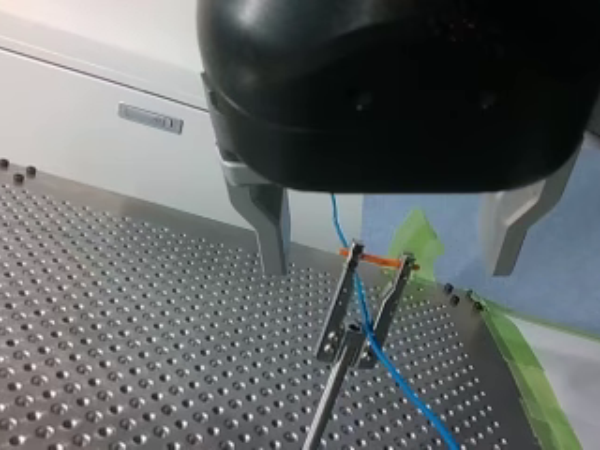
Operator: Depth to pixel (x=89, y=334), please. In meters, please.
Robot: Roughly 0.423 meters from the viewpoint.
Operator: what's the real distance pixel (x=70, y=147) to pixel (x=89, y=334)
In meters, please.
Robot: Close to 0.739 meters.
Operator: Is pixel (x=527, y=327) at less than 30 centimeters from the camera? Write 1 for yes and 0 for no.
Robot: 0
